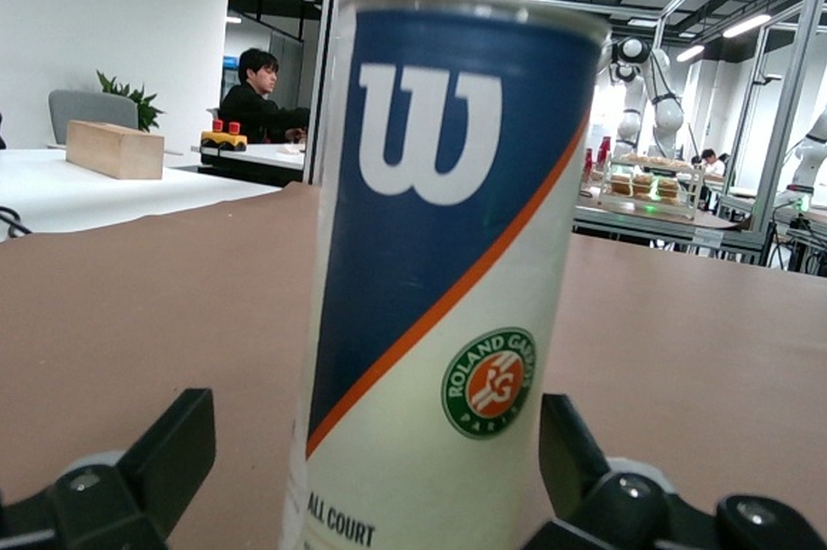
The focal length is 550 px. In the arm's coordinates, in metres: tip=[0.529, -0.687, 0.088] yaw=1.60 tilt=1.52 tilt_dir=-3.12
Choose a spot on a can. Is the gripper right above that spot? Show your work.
Can: pixel (437, 279)
Spot straight below the gripper: below the image
Error right in the image: about 0.009 m
Error up in the image: about -0.027 m, after correcting for the viewing angle (in raw pixels, the point is above the landing spot)
Image right, in the arm's axes = (cos(yaw), sin(yaw)) = (cos(1.60), sin(1.60)) = (-0.029, 1.000)
Image up, in the arm's axes = (-sin(yaw), cos(yaw)) = (-1.000, -0.029)
Move = error right * image right + error up * image up = 0.009 * (-0.029, 1.000) + (-0.027) * (-1.000, -0.029) = (0.027, 0.010) m
Target = tip + move = (0.529, -0.687) + (0.027, 0.010) = (0.556, -0.677) m
Distance to move = sqrt(0.027^2 + 0.010^2) = 0.029 m
Lined up (within 0.02 m)? 0.029 >= 0.02, so no
